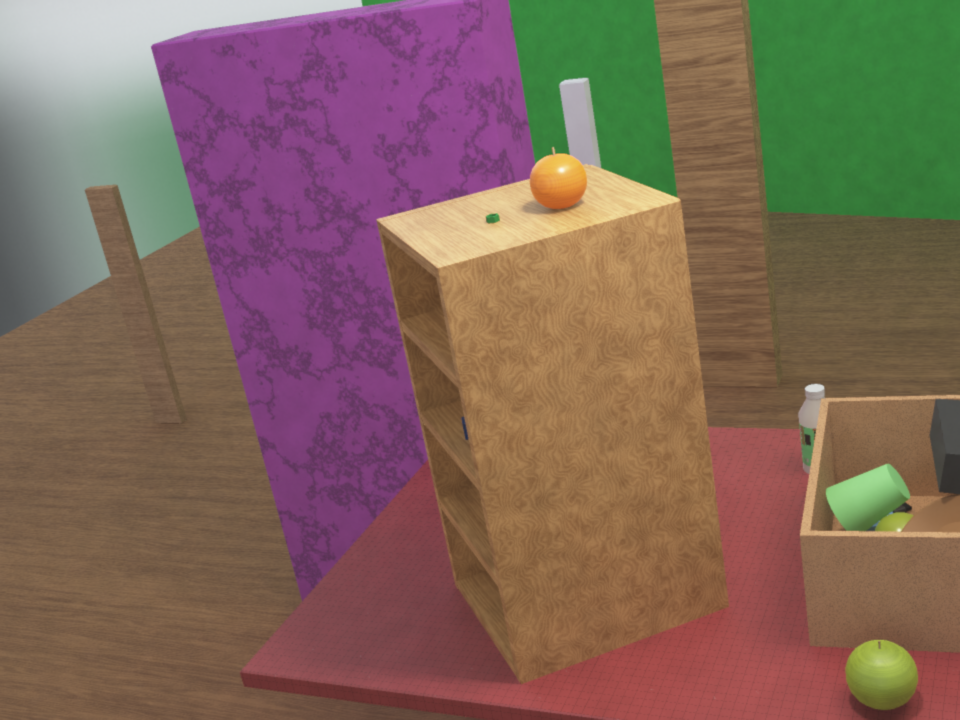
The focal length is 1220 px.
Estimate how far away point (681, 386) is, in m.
1.589
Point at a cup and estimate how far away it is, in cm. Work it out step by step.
Position in the image: (867, 497)
Edges: (835, 513), (905, 485)
Size in the image = √((905 - 835)² + (513 - 485)²) = 75 px
Real size ≈ 10.5 cm
Depth = focal length · real size / size in the image = 1220 · 10.5 / 75 = 170.8 cm
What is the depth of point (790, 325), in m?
4.341
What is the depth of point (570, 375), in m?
1.530
